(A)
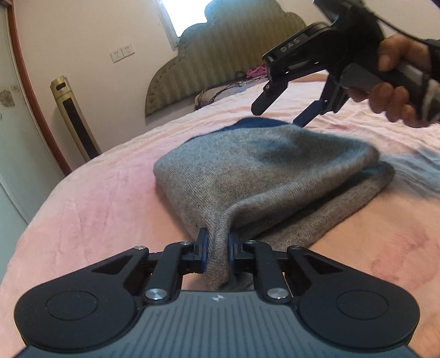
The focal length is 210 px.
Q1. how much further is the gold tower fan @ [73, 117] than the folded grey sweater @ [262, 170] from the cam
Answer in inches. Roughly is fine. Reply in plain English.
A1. The camera's distance to the gold tower fan @ [73, 117] is greater than its distance to the folded grey sweater @ [262, 170] by 35 in.

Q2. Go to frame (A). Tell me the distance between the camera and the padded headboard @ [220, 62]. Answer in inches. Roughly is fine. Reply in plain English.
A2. From the lens, the padded headboard @ [220, 62] is about 56 in away.

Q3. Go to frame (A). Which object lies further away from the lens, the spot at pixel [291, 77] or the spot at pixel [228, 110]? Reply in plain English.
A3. Between the spot at pixel [291, 77] and the spot at pixel [228, 110], the greater distance from the camera belongs to the spot at pixel [228, 110].

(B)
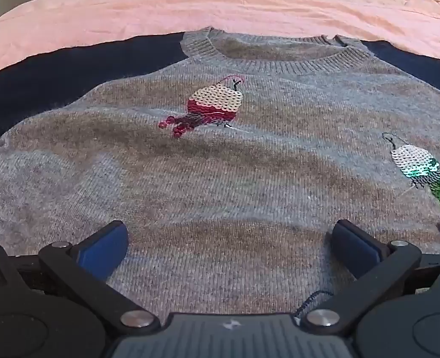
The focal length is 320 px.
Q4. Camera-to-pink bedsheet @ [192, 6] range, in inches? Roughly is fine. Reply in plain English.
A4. Measured from the camera, the pink bedsheet @ [192, 6] is 17 in away.

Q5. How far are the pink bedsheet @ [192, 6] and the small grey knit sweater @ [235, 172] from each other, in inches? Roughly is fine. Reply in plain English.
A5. Taking depth into account, the pink bedsheet @ [192, 6] and the small grey knit sweater @ [235, 172] are 14 in apart.

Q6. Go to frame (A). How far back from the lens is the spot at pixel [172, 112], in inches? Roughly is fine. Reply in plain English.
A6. The camera is separated from the spot at pixel [172, 112] by 58 in.

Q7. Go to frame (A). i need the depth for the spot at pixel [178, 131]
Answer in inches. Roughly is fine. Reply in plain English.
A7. The spot at pixel [178, 131] appears at a camera distance of 22 in.

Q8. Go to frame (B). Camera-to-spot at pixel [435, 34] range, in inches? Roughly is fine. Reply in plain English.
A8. Relative to the camera, the spot at pixel [435, 34] sits at a depth of 15 in.

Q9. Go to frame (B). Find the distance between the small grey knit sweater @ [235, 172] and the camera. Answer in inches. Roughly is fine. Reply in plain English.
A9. Along the camera's viewing axis, the small grey knit sweater @ [235, 172] is 7 in out.

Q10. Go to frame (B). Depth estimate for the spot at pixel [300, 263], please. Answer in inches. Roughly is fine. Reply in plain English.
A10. The spot at pixel [300, 263] has a depth from the camera of 6 in.

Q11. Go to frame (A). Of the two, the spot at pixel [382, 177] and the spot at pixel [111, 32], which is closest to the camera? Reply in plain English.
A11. Of the spot at pixel [382, 177] and the spot at pixel [111, 32], the one in front from the camera's view is the spot at pixel [382, 177].

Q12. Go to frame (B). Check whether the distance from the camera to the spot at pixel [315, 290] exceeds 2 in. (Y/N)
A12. Y.

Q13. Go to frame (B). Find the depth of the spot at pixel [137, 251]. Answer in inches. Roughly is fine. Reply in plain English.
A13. Looking through the camera, the spot at pixel [137, 251] is about 6 in away.

